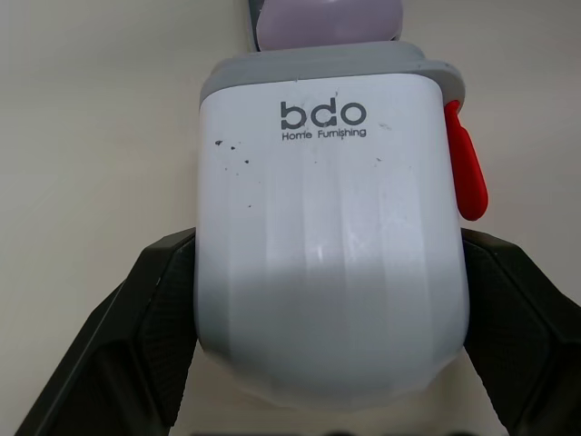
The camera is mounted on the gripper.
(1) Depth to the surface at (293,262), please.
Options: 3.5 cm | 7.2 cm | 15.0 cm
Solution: 7.2 cm
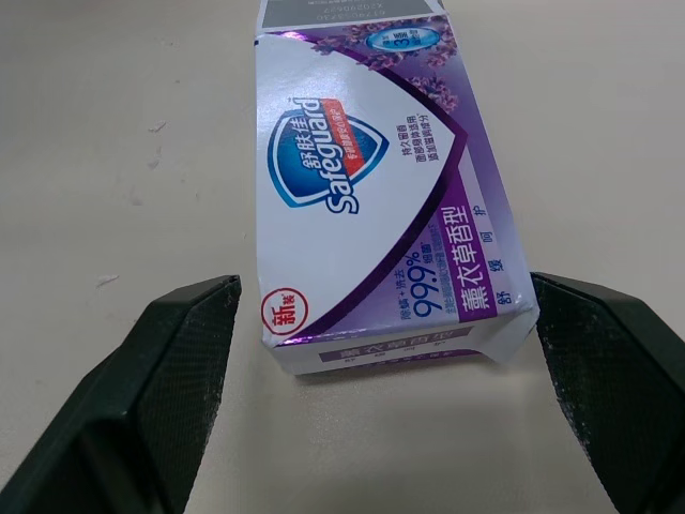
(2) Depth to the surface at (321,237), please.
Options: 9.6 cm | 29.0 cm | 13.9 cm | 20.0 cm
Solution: 9.6 cm
